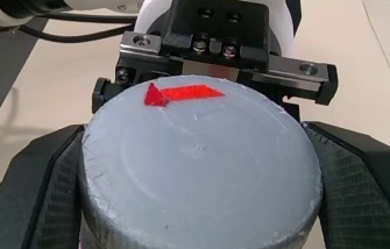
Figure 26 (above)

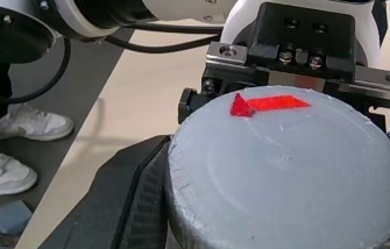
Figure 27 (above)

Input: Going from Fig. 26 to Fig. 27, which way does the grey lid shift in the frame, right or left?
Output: right
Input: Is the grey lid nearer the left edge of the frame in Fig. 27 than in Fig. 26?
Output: no
